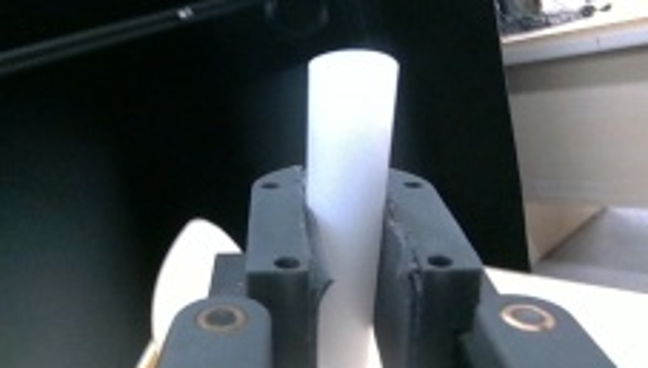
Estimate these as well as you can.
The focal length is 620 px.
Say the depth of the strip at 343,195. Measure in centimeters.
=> About 10.2 cm.
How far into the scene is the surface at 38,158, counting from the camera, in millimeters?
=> About 1332 mm.
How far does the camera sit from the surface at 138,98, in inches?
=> About 57.9 in.
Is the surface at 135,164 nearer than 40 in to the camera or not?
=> No.
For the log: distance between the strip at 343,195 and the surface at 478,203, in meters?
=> About 1.521 m.
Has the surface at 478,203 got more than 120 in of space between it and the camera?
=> No.
